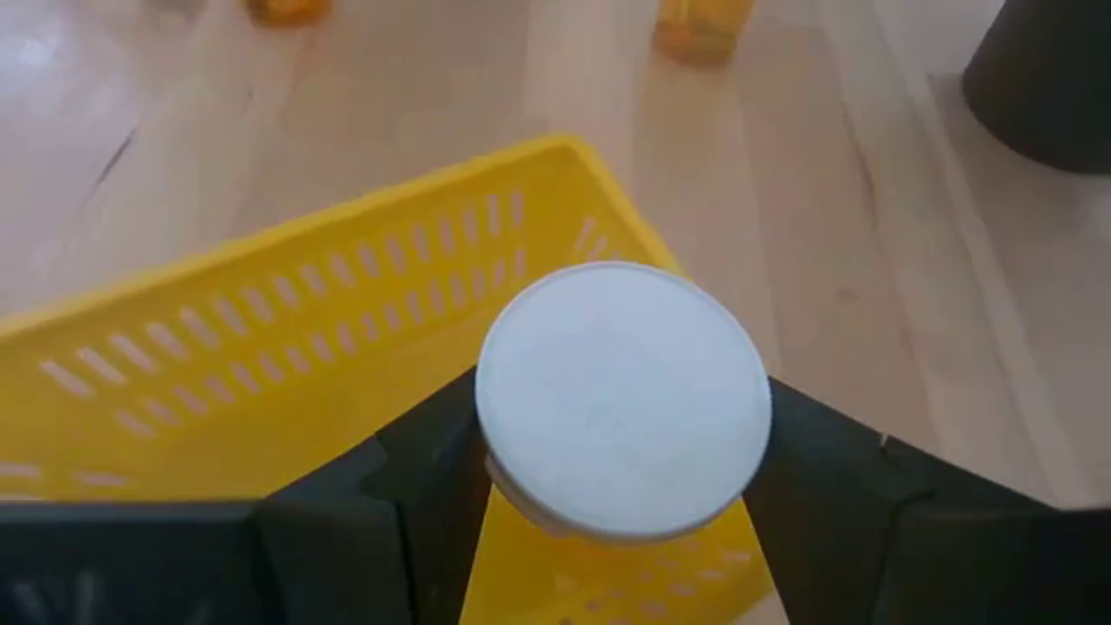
The estimated depth of the basket from the camera is 14 centimetres.
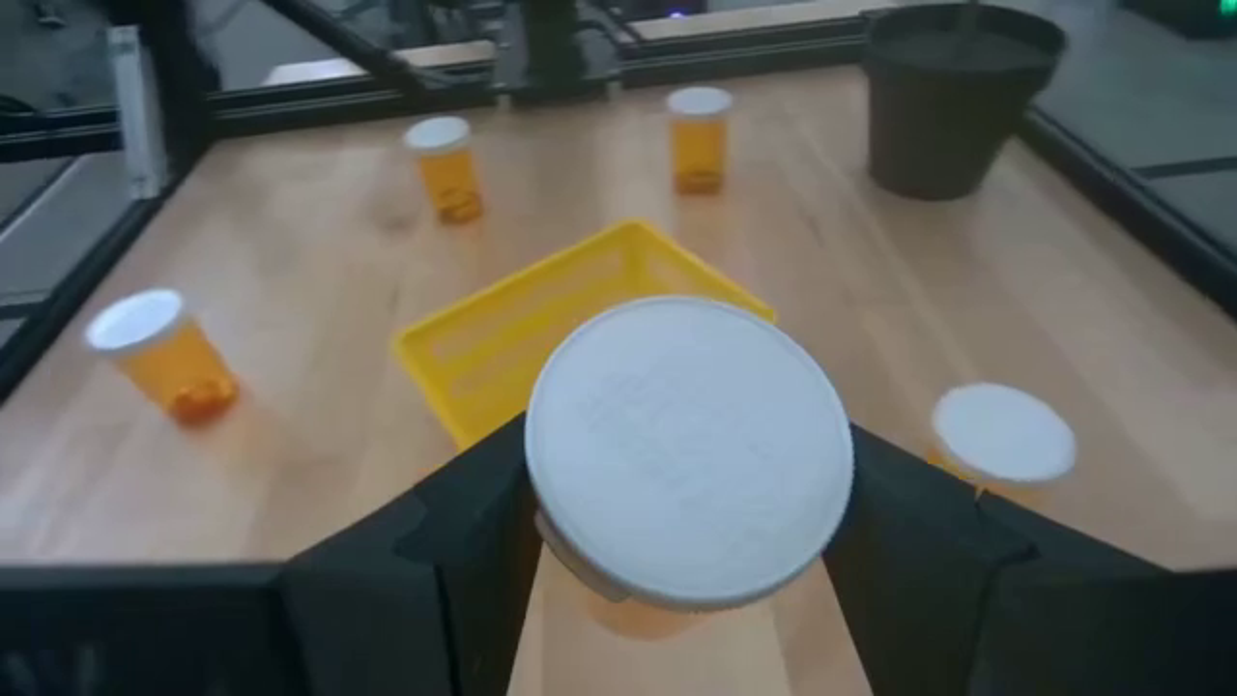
The estimated depth of the plant pot at (951,86) from the camera is 38 centimetres.
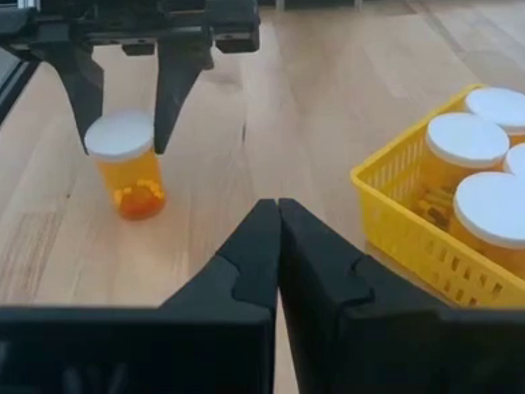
The estimated depth of the pill bottle at (119,135) from the camera is 28 centimetres.
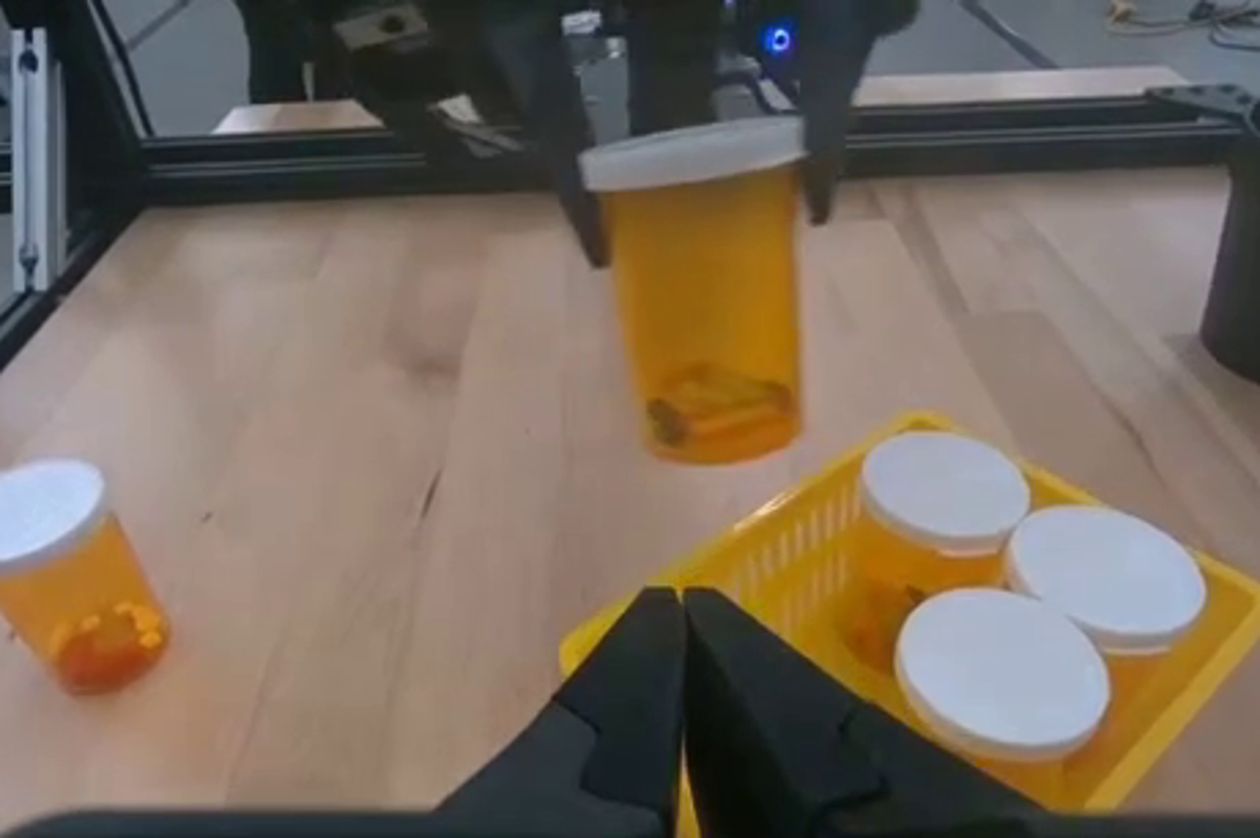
The estimated depth of the white cap at (1001,669) from the camera is 20 centimetres.
